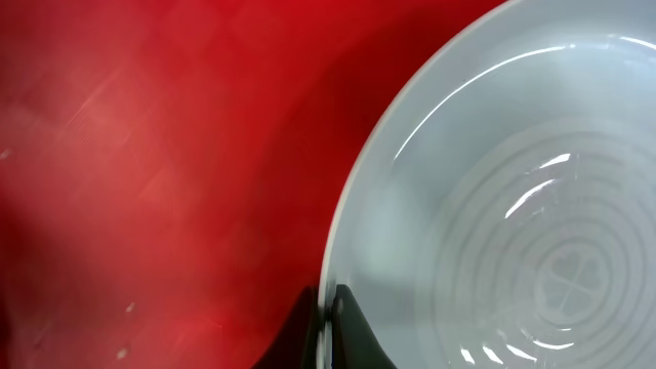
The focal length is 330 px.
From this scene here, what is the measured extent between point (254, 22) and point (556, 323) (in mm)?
139

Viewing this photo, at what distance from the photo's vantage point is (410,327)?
0.354 feet

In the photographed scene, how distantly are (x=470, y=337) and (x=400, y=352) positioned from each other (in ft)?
0.082

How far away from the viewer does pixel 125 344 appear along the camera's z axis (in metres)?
0.094

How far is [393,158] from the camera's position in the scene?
0.099 meters

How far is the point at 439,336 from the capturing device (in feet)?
0.360

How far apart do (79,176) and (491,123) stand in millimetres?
118

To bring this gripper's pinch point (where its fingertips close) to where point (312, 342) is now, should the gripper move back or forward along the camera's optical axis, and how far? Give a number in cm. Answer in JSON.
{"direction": "back", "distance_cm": 3.0}

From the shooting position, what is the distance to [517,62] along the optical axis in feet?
0.333

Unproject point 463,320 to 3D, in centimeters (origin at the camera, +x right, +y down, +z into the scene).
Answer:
(4.5, 4.5, 11.0)

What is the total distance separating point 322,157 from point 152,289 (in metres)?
0.061

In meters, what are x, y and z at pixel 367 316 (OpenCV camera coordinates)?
(0.012, 0.041, 0.104)

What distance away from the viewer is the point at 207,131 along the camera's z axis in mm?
90

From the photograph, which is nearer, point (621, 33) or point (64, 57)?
point (64, 57)

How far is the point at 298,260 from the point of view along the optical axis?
100mm

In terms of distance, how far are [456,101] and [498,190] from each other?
1.22 inches

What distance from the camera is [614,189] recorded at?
0.111m

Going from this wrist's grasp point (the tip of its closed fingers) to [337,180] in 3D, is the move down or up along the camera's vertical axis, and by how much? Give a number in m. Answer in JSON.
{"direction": "up", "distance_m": 0.035}

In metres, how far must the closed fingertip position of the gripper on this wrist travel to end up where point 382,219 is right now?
0.030

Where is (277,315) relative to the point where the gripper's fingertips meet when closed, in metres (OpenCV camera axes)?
(-0.015, 0.006, 0.006)

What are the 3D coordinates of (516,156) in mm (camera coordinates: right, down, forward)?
(59, -9, 104)

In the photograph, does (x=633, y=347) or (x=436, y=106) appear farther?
(x=633, y=347)

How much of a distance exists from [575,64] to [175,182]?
0.127 metres

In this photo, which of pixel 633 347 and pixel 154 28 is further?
pixel 633 347

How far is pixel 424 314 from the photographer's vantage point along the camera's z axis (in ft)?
0.354
